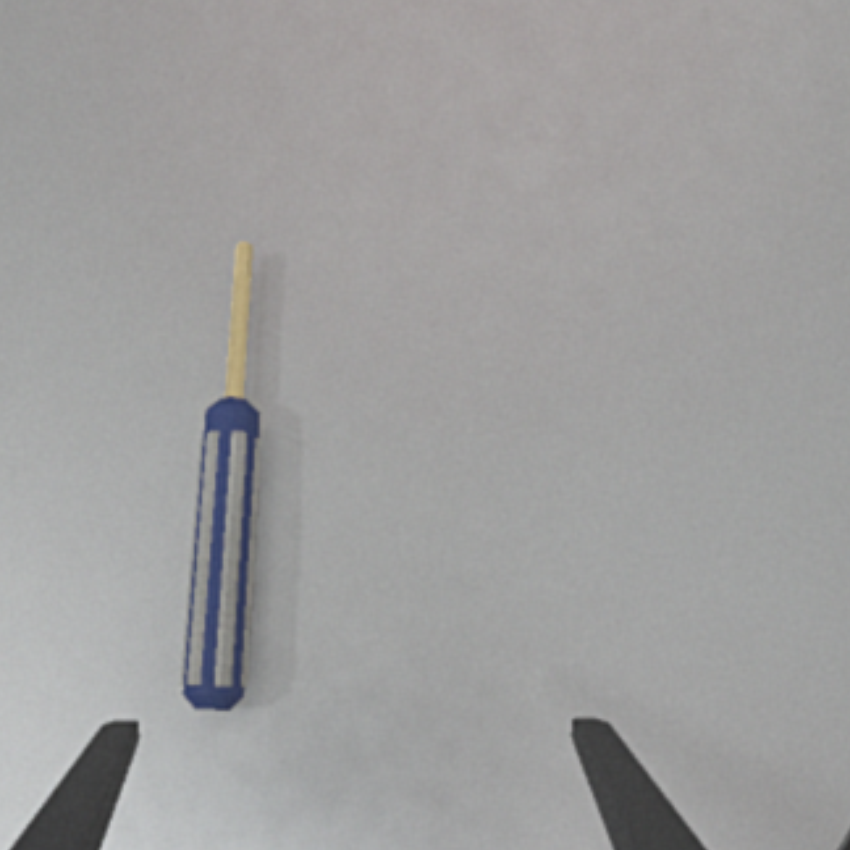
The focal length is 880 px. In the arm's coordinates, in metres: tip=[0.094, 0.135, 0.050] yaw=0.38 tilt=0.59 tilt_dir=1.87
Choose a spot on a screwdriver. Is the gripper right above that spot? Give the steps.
Screwdriver: at (224, 528)
Going straight down, the gripper lands at: (336, 724)
Gap right in the picture ≈ -0.026 m
Gap up in the picture ≈ 0.043 m
Picture right, in the arm's axes = (cos(yaw), sin(yaw)) = (cos(0.38), sin(0.38)) = (0.929, 0.371)
Picture up, in the arm's axes = (-sin(yaw), cos(yaw)) = (-0.371, 0.929)
Move = gap right · picture right + gap up · picture up = -0.026 · (0.929, 0.371) + 0.043 · (-0.371, 0.929) = (-0.040, 0.030) m
Target = tip + move = (0.094, 0.135) + (-0.040, 0.030) = (0.054, 0.165) m
Distance to move = √((-0.040)² + 0.030²) = 0.050 m
Lined up (within 0.02 m)? 0.050 ≥ 0.02, so no
